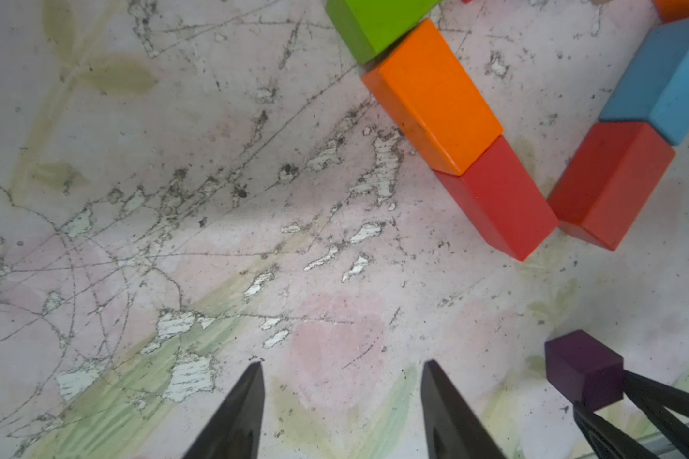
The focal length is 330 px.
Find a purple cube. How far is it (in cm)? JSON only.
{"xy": [583, 364], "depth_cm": 19.6}
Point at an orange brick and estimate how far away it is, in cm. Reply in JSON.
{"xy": [422, 86], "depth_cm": 14.0}
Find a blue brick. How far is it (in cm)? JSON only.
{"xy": [667, 84], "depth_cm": 16.7}
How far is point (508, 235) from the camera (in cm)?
16.4
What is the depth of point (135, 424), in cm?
17.1
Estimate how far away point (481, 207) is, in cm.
15.9
